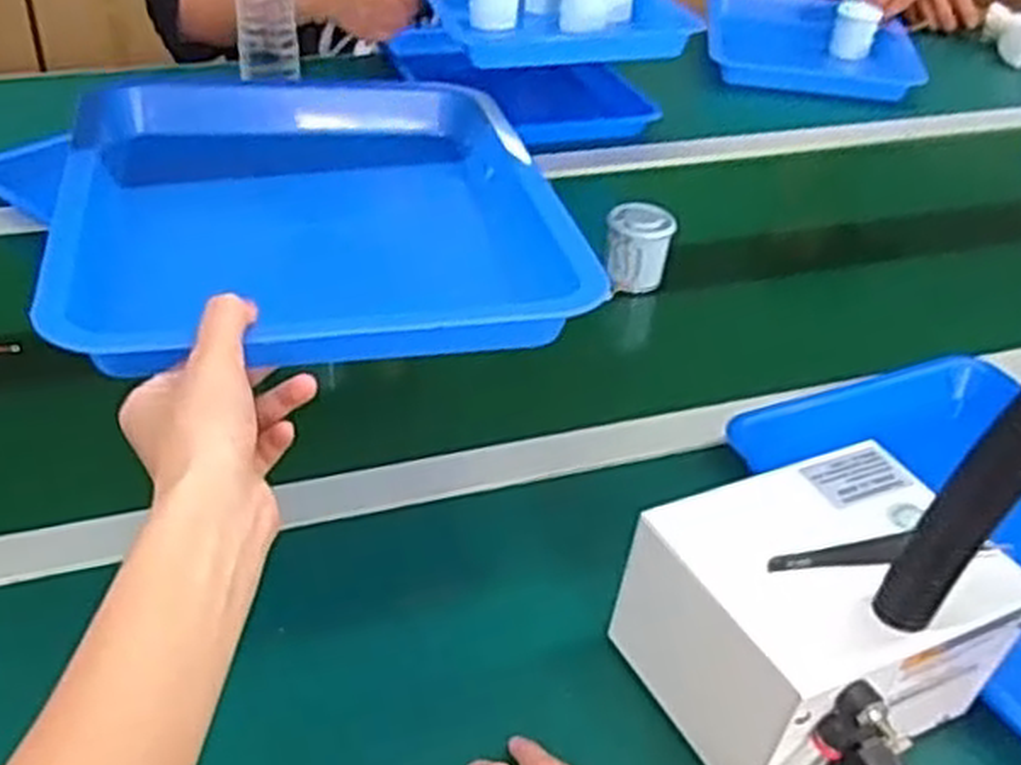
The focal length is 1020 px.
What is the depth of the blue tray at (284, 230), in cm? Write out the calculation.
Opposite edges: (34, 284), (610, 284)
True size ≈ 32.6 cm
Size in pixels = 610 − 34 = 576 px
Depth = focal length × true size / size in pixels = 1020 × 32.6 / 576 = 57.7 cm
